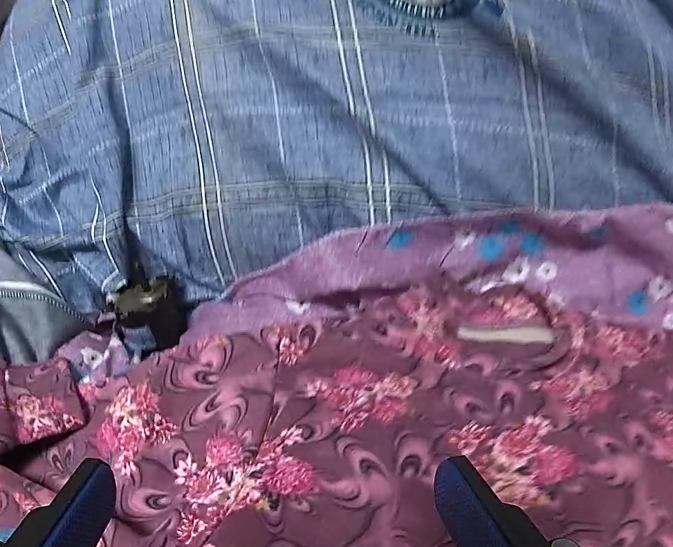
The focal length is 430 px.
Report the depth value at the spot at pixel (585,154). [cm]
Around 30.8 cm
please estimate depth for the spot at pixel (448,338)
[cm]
Around 27.5 cm
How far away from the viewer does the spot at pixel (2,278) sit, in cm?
Around 31.8 cm
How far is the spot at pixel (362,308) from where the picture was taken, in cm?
Around 29.9 cm
